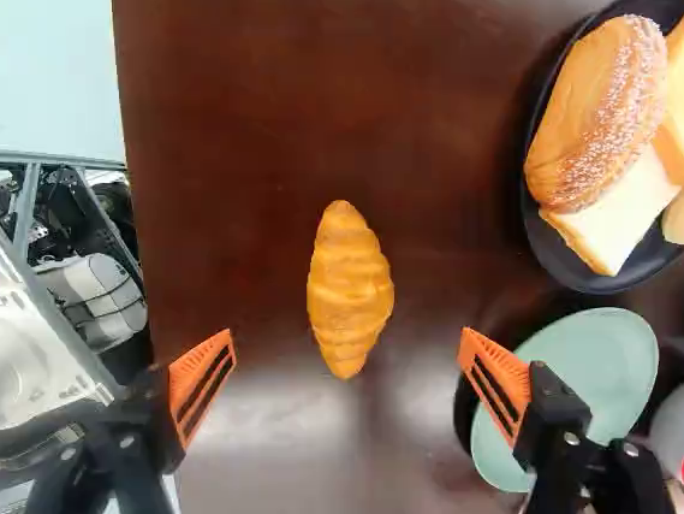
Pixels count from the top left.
Input: How far away from the viewer does point (648,260) sit?
Output: 295 millimetres
Input: Along the viewing direction, how far away is point (72,482)?
Output: 89 millimetres
Input: In three-dimensional space, how far apart are point (72,482) and point (671,250)?
Output: 495 millimetres
Input: Say the depth of point (671,250).
Output: 295 millimetres
Input: If I'm looking through this camera, how far away is point (444,54)?
Output: 222 millimetres
